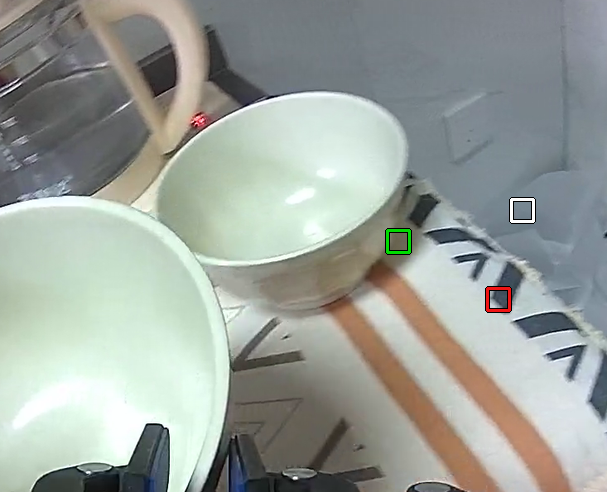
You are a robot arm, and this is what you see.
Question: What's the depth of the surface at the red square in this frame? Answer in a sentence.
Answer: The camera sees the surface at the red square at a depth of 338 mm.

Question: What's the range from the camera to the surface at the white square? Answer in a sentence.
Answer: The image puts the surface at the white square at a depth of 986 mm.

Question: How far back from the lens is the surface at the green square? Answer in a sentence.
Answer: Measured from the camera, the surface at the green square is 384 mm away.

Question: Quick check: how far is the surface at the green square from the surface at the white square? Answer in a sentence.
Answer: The distance from the surface at the green square to the surface at the white square is 678 mm.

